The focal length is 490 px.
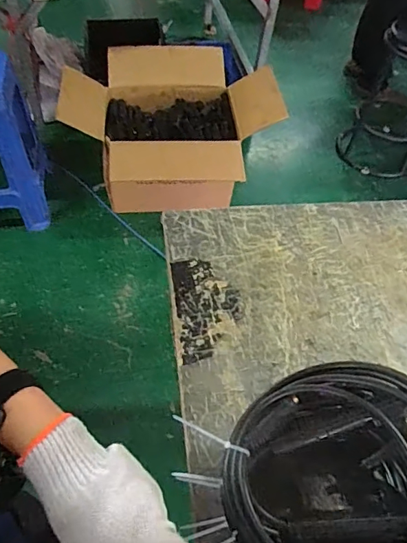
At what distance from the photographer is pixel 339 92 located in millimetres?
2437

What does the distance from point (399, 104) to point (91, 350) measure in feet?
5.86

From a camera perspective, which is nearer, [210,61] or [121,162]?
[121,162]

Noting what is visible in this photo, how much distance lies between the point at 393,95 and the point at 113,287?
1.64 meters

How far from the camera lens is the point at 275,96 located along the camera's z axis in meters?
1.72

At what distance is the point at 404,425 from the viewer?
0.54 metres

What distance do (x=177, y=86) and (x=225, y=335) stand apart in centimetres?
136.5

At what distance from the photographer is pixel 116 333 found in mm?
1623

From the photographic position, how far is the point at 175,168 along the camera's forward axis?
1650mm

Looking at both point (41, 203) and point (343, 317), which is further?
point (41, 203)

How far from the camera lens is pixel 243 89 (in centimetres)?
179.6

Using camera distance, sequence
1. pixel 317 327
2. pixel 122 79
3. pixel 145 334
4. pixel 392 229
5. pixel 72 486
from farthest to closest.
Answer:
pixel 122 79 → pixel 145 334 → pixel 392 229 → pixel 317 327 → pixel 72 486

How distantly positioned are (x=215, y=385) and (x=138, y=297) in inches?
40.02

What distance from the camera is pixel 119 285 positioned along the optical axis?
1725mm

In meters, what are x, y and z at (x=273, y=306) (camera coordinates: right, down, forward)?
(0.115, 0.058, 0.812)

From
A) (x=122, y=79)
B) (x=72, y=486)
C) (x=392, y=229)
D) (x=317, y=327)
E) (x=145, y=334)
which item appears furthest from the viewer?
(x=122, y=79)

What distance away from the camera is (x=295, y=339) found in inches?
30.66

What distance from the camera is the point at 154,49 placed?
1.86m

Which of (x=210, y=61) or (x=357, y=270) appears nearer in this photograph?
(x=357, y=270)

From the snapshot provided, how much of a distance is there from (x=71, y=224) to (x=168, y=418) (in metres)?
0.82

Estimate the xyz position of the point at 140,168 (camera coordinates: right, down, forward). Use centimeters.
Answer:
(-21.6, -35.1, 165.2)

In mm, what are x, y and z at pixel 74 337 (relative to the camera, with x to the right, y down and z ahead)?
(-432, 219, 1602)

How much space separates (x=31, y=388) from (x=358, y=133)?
2203mm
